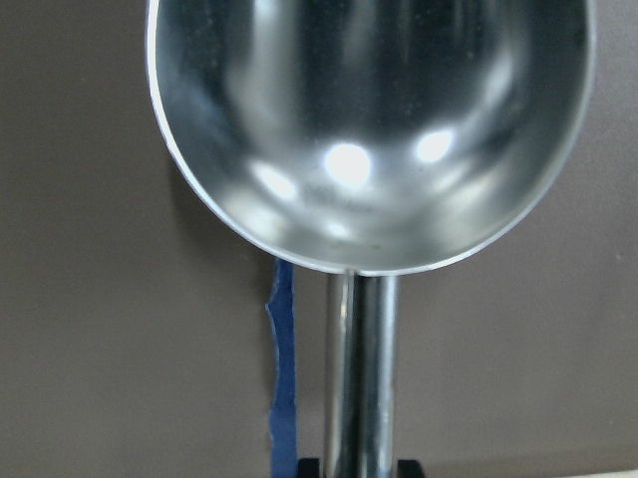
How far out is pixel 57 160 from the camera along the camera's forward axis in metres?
0.141

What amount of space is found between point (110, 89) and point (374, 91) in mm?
78

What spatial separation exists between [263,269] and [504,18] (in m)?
0.103

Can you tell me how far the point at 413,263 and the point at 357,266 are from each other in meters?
0.014

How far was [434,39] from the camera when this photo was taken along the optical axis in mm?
130

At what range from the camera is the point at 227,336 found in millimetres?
161

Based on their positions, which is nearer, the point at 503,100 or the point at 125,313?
the point at 503,100

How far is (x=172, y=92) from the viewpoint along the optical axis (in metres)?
0.108

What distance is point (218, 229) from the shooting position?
15.1 cm

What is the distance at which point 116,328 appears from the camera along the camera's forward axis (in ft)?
0.513

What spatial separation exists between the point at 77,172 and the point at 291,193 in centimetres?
7.1

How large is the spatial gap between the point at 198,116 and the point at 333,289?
0.054 metres

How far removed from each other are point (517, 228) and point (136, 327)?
0.445 ft

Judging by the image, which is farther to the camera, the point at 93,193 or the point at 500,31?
the point at 93,193

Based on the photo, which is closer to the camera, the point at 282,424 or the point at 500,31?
the point at 500,31

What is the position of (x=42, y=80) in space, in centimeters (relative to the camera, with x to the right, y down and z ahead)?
(-8.1, -4.6, 13.5)

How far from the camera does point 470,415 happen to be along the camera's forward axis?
17.8cm

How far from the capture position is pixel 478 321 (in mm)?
168

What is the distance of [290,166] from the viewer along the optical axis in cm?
12.5

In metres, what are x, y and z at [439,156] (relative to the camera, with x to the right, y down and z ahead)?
(0.033, -0.022, 0.128)

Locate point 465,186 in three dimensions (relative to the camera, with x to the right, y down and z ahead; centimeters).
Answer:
(3.9, -1.4, 12.3)

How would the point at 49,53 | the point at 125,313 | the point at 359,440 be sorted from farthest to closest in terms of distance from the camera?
the point at 125,313, the point at 49,53, the point at 359,440

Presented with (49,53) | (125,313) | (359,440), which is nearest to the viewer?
(359,440)
